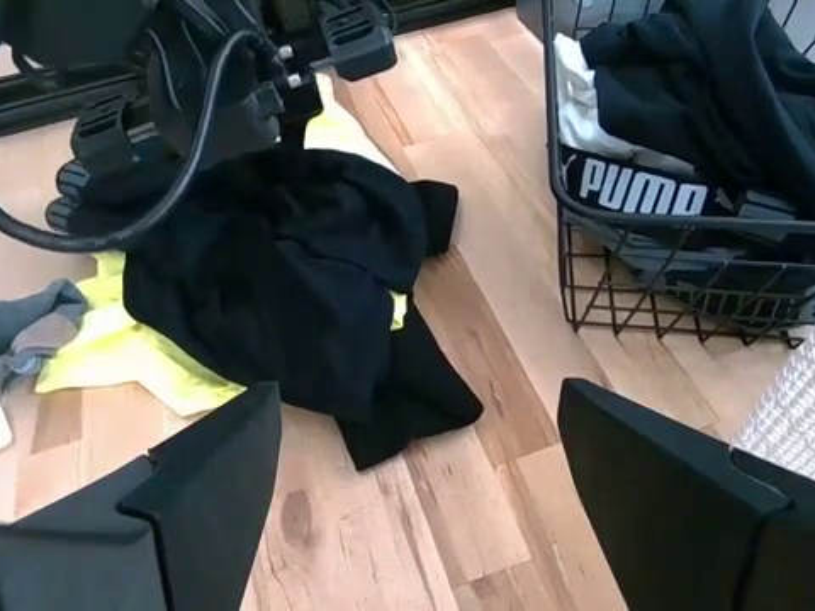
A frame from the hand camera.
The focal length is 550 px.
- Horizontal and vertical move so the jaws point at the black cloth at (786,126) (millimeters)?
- Right 194mm and up 44mm
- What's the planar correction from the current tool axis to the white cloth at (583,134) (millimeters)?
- Right 116mm and up 35mm
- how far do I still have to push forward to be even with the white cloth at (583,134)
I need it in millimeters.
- 257mm
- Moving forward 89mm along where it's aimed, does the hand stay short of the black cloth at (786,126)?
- Yes
